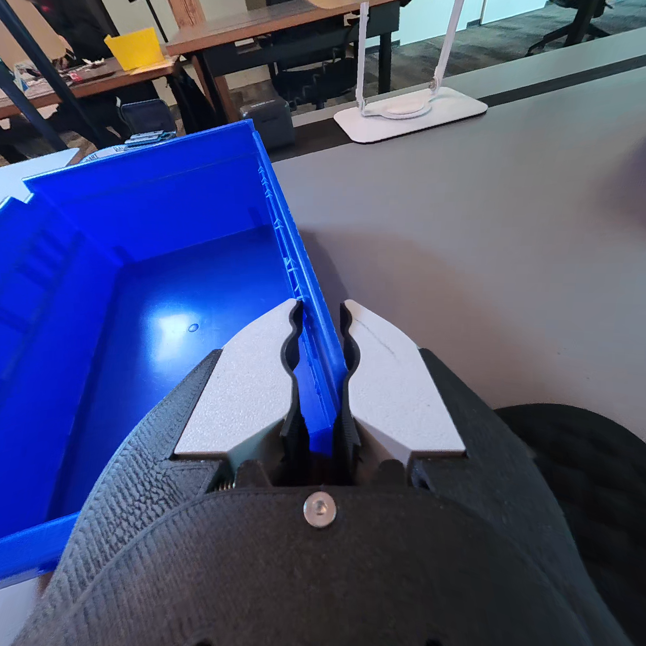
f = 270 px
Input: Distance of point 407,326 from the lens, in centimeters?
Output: 21.6 centimeters
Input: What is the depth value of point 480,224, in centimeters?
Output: 27.5 centimeters
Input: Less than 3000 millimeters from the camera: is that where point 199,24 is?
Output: yes
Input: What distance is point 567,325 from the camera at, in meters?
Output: 0.196 meters
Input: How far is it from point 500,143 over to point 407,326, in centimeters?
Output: 33.6 centimeters
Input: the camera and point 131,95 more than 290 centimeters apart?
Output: no
